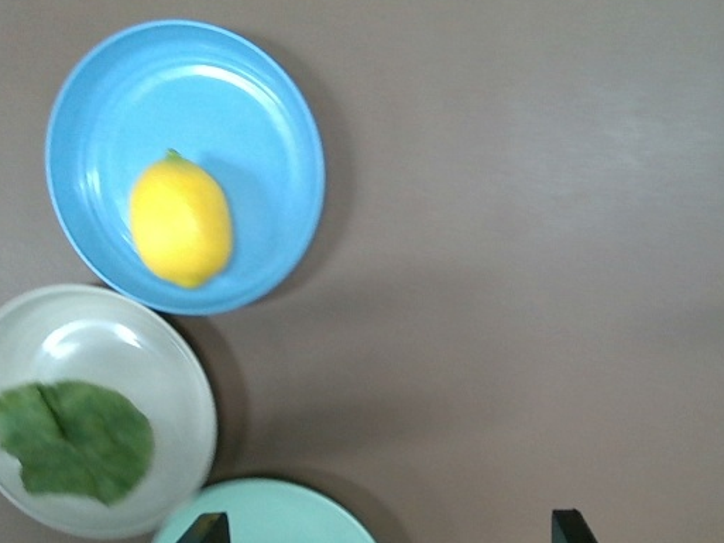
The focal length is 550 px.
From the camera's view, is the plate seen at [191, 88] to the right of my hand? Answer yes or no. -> No.
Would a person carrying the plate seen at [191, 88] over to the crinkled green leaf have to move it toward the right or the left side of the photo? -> Left.
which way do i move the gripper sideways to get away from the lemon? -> Right.
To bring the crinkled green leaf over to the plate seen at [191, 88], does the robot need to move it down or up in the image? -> Up.
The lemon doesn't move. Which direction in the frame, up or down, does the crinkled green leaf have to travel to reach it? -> Up.
